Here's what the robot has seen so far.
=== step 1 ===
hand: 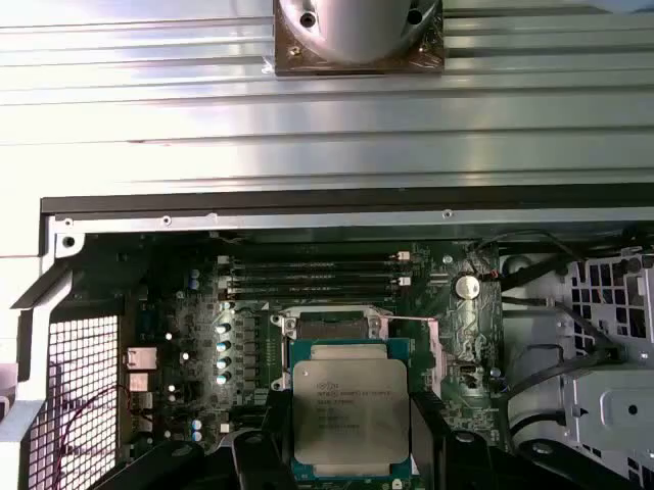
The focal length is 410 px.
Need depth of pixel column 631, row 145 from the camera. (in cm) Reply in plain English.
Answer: I'd say 35.2 centimeters.
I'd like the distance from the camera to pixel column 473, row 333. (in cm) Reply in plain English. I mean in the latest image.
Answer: Depth: 33.7 centimeters.
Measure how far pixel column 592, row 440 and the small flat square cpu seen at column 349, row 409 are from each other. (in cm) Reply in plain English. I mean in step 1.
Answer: approx 19.6 centimeters
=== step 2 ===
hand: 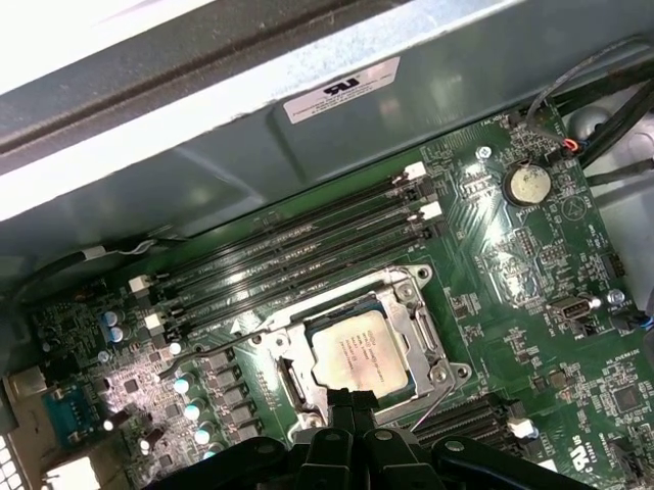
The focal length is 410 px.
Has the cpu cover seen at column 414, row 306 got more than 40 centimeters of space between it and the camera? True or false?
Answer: False
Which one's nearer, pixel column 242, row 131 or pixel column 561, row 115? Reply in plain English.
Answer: It looks like pixel column 242, row 131 is nearer.
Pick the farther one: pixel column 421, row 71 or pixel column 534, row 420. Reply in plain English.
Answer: Pixel column 534, row 420.
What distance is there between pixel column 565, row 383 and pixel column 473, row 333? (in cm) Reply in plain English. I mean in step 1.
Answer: Looks like 8.4 centimeters.
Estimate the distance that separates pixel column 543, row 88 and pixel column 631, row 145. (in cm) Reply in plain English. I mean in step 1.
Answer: Estimated: 9.1 centimeters.
